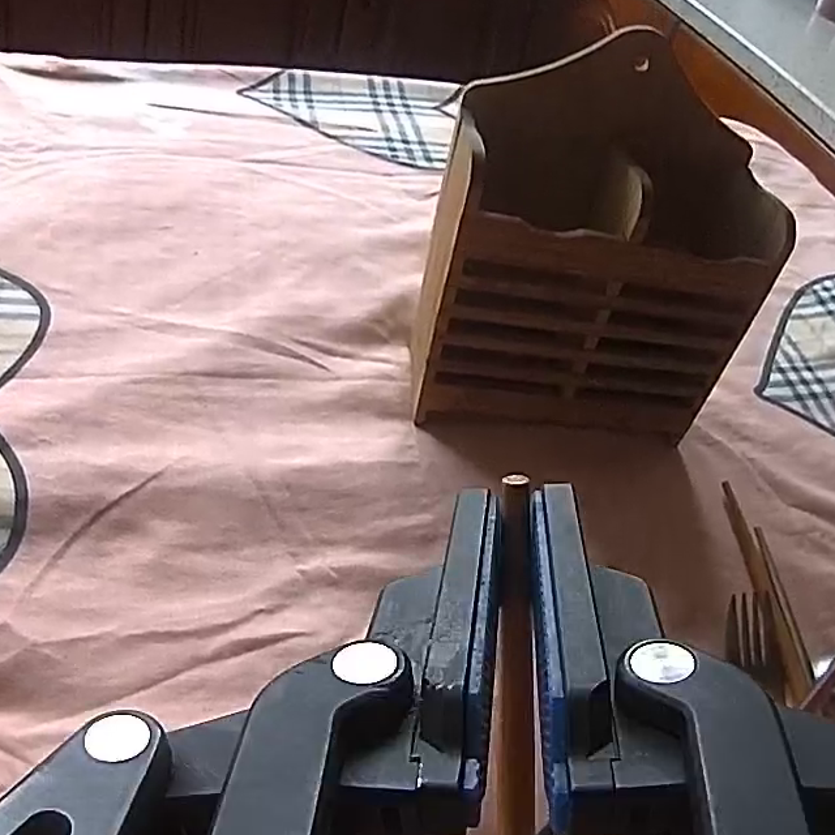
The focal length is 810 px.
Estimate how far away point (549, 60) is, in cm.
138.2
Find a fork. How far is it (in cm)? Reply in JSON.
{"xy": [750, 624], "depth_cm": 31.7}
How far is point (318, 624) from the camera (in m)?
0.274
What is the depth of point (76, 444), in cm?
30.0
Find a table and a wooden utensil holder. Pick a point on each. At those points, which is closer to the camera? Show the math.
Table: at (154, 467), depth: about 30.4 cm
Wooden utensil holder: at (598, 285), depth: about 33.5 cm
Depths: 30.4 < 33.5
Answer: table
